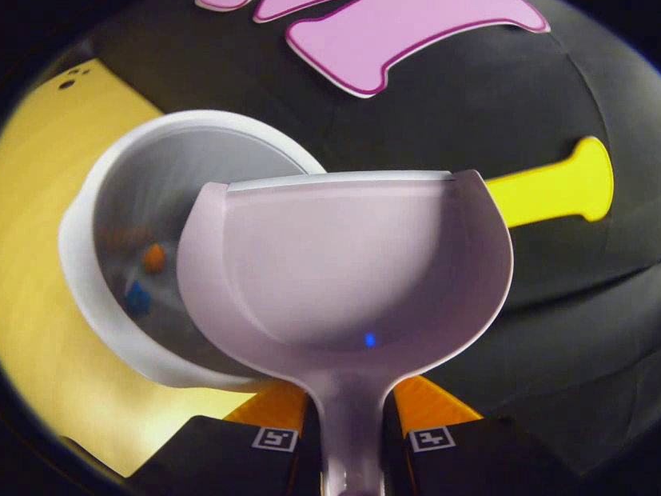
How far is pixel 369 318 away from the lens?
15.2cm

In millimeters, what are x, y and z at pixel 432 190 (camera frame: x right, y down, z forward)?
(70, -45, 164)

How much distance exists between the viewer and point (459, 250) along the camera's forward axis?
0.516ft

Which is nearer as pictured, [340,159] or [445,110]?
[445,110]

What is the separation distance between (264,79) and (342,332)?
0.303m

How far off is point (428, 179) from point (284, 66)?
0.710 ft

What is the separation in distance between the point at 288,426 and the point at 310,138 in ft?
1.017

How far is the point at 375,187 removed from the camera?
168 millimetres

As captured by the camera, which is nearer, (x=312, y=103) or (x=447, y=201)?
(x=447, y=201)

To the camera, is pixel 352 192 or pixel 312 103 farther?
pixel 312 103

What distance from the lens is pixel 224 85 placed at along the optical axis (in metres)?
0.241

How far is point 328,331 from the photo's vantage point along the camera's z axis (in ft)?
0.499

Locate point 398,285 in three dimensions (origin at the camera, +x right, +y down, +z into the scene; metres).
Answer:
(0.043, 0.027, 0.157)

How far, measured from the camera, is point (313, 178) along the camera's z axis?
173mm

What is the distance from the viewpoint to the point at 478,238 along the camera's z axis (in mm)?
152

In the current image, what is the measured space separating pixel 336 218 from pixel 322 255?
0.096 feet

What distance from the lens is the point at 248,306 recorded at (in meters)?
0.162

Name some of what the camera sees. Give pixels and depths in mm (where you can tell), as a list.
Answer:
- dustpan (350,271): 163 mm
- blue scrap (137,298)
- small orange scrap (153,258)
- garbage bin (78,239)
